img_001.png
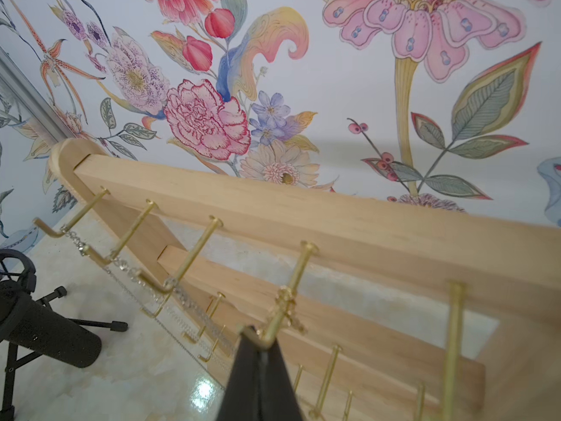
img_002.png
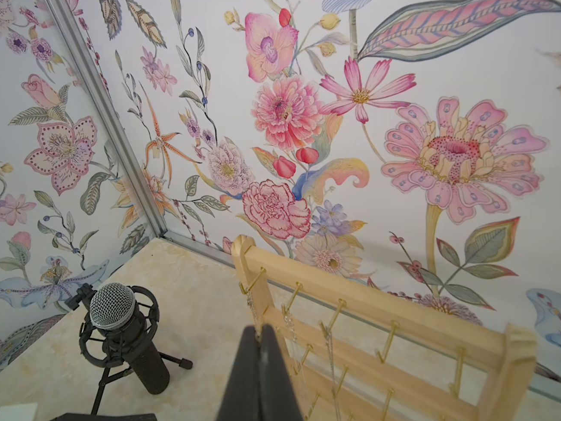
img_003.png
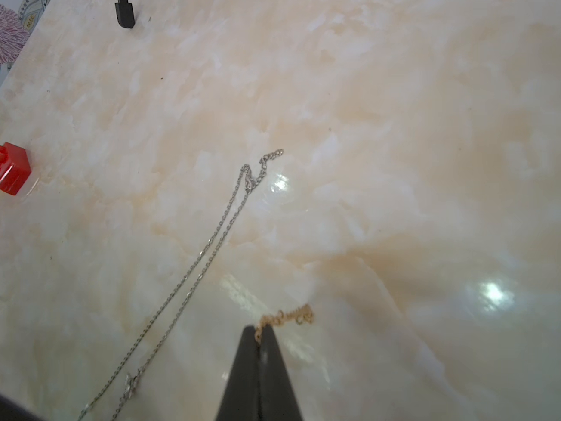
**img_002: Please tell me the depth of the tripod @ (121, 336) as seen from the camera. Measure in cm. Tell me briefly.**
The depth is 35.8 cm.

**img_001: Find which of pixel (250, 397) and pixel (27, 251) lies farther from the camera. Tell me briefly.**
It would be pixel (27, 251).

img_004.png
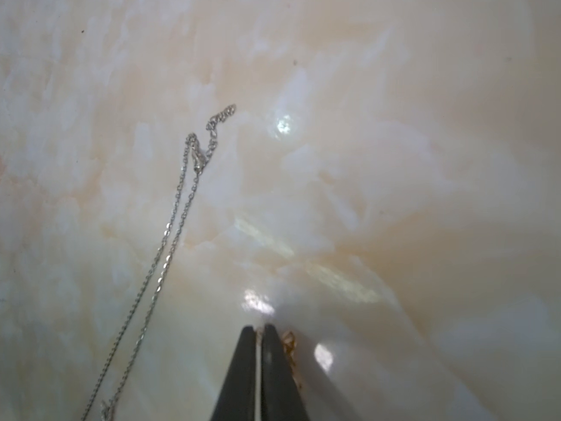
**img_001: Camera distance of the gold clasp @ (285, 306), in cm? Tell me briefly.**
Somewhere near 8.8 cm.

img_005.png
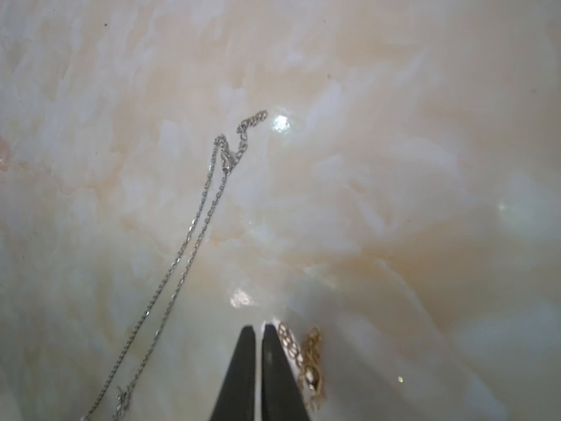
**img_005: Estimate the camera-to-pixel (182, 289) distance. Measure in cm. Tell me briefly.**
13.7 cm, roughly.

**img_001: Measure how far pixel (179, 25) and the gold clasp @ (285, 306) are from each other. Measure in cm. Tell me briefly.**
Roughly 31.5 cm.

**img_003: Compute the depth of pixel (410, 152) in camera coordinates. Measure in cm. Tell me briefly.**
Its depth is about 13.5 cm.

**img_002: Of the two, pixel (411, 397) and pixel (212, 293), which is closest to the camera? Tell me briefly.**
Pixel (411, 397), I think.

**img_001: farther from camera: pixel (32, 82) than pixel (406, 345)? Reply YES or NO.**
YES

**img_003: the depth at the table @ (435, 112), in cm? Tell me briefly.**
13.4 cm.

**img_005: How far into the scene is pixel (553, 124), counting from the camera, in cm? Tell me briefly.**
Its depth is about 8.1 cm.

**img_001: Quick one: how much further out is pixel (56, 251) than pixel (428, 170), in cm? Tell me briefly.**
Roughly 24.9 cm farther from the camera.

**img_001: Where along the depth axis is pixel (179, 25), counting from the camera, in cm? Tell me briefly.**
Estimated at 29.1 cm.

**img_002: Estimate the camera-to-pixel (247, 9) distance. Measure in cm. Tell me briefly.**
That's 36.1 cm.

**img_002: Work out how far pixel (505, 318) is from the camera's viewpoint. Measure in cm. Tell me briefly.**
Depth: 42.6 cm.

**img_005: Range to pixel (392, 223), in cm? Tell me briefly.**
Somewhere near 9.8 cm.

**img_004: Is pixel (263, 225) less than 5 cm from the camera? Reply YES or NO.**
NO

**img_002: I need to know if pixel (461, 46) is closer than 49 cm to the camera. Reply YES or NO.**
YES

